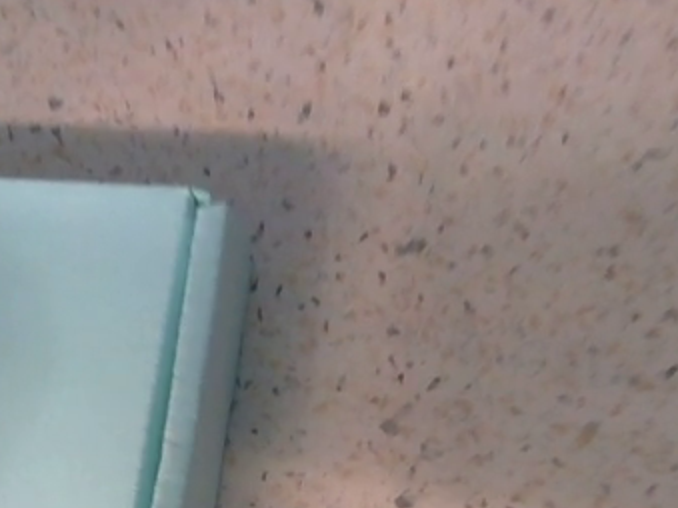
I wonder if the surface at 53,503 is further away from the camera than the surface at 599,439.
nope
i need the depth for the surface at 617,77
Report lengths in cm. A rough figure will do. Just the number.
21
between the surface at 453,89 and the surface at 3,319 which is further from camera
surface at 453,89
